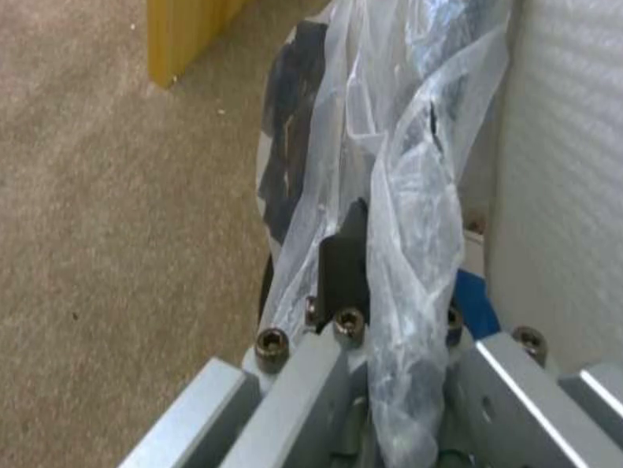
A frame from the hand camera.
estimated depth of pixel column 469, row 434: 91 mm
pixel column 298, row 195 or pixel column 21, row 264 in front: Pixel column 298, row 195
pixel column 101, row 29 depth: 499 mm
z offset pixel column 10, row 87 from pixel column 138, row 311: 66 mm
